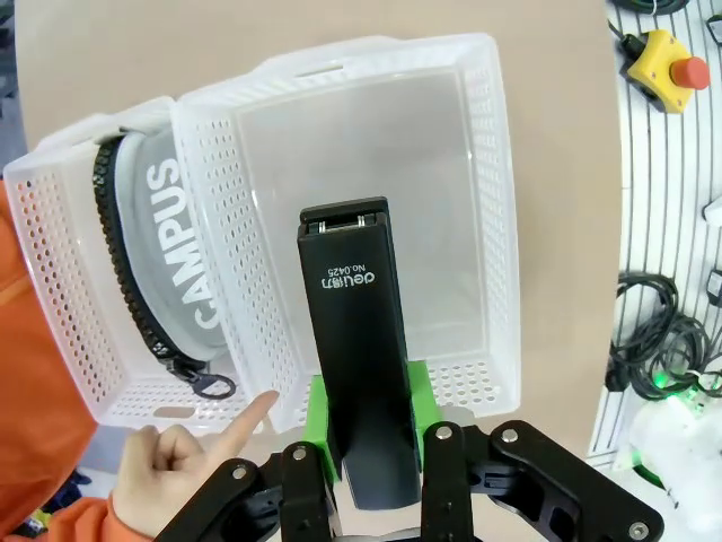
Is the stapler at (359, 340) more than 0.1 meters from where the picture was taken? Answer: Yes
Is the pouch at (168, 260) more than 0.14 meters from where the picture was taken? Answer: Yes
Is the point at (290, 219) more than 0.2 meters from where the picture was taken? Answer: Yes
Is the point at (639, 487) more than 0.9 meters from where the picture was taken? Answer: No
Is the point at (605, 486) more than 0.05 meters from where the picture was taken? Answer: Yes
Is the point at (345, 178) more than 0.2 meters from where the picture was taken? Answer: Yes
